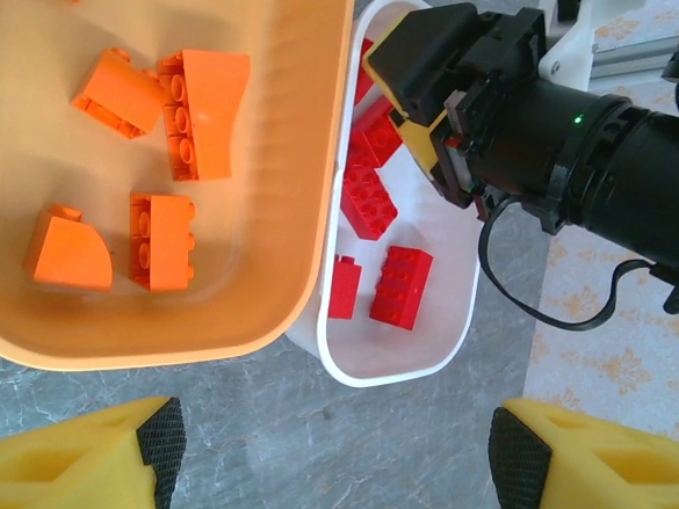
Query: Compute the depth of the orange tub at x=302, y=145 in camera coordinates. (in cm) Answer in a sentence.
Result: The camera's distance to the orange tub at x=302, y=145 comes out to 25.8 centimetres.
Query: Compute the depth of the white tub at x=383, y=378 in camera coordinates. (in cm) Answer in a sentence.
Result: The camera's distance to the white tub at x=383, y=378 comes out to 30.0 centimetres.
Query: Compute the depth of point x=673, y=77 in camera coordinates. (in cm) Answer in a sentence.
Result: The camera's distance to point x=673, y=77 comes out to 17.2 centimetres.
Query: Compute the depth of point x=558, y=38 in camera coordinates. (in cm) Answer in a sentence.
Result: The camera's distance to point x=558, y=38 comes out to 23.2 centimetres.
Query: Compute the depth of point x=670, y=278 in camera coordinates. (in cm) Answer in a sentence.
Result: The camera's distance to point x=670, y=278 comes out to 18.9 centimetres.
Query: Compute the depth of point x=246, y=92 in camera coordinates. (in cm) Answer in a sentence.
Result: The camera's distance to point x=246, y=92 comes out to 27.0 centimetres.
